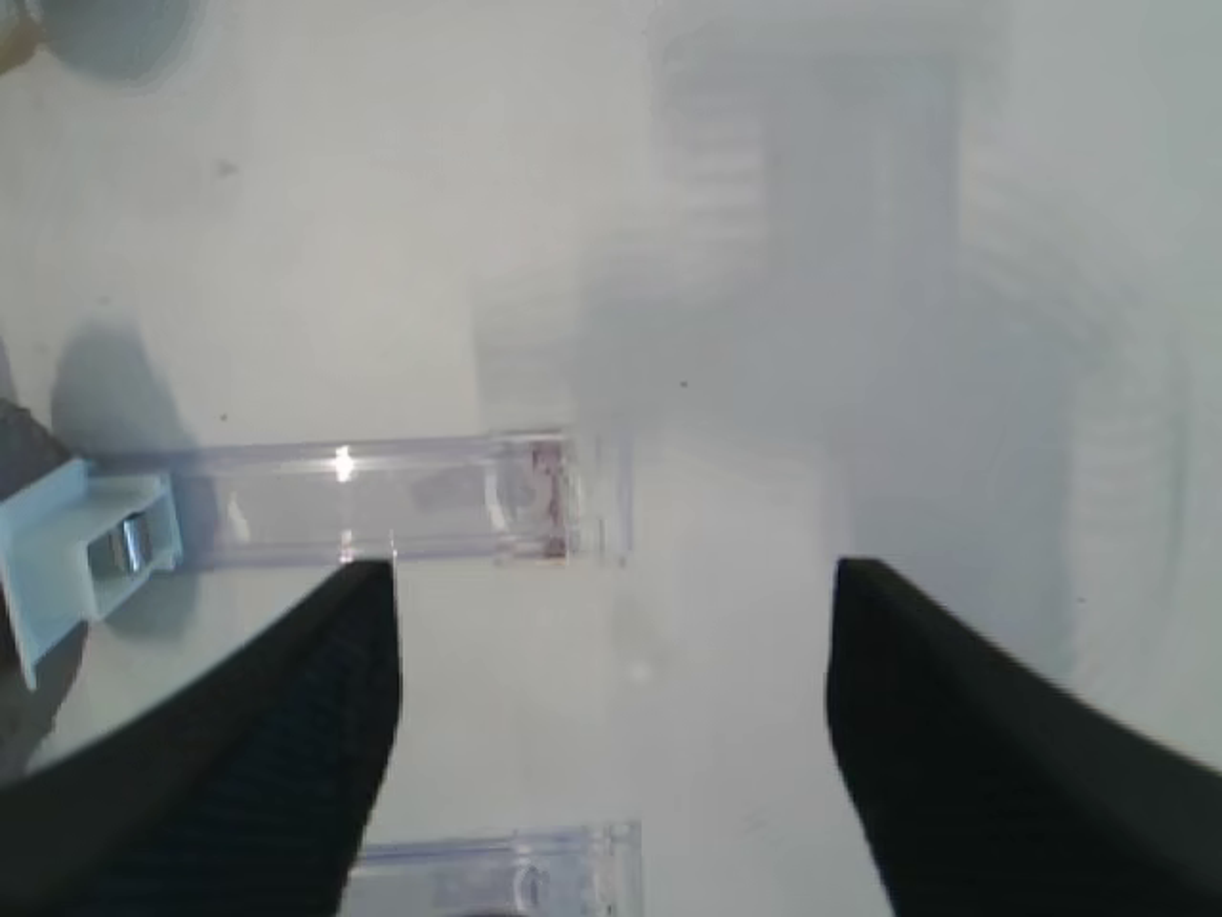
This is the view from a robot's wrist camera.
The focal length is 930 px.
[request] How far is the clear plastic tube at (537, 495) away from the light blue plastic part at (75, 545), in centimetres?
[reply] 10.8cm
